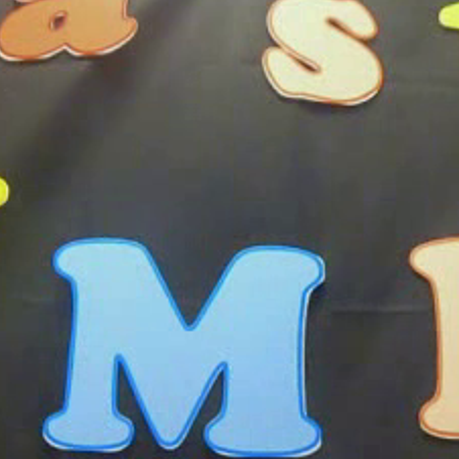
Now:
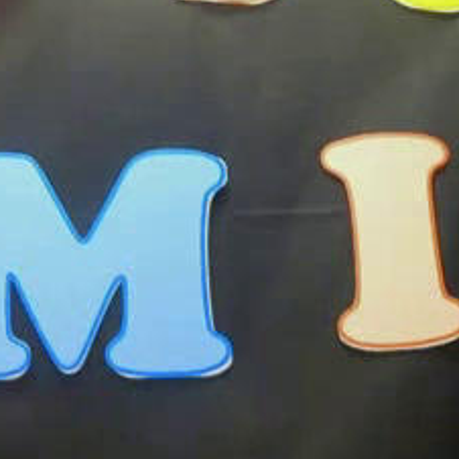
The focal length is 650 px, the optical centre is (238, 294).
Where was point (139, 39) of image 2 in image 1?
[243, 133]
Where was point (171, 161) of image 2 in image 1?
[274, 258]
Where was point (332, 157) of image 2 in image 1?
[420, 258]
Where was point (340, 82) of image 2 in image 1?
[428, 183]
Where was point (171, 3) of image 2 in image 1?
[274, 99]
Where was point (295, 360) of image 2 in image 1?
[378, 444]
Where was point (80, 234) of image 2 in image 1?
[186, 322]
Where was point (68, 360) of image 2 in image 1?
[169, 437]
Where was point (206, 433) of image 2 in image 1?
out of view
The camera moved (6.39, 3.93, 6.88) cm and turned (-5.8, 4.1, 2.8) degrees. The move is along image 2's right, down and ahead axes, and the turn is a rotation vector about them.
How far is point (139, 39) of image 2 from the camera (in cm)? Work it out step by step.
Same point in image 1: (243, 133)
Lens distortion: too large to triangulate
Depth ≈ 78.6 cm
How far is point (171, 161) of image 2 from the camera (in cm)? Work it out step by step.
Same point in image 1: (274, 258)
Lens distortion: too large to triangulate
Depth ≈ 76.1 cm
